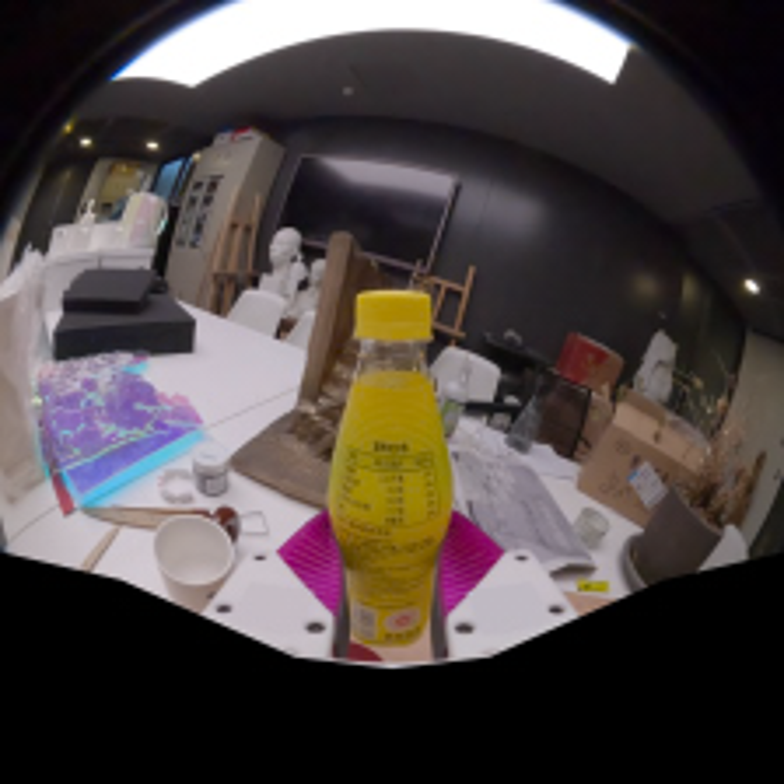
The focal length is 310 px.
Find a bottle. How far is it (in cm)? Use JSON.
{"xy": [390, 477], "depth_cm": 10.6}
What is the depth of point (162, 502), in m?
0.31
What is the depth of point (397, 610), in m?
0.12
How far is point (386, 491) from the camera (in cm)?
10.6
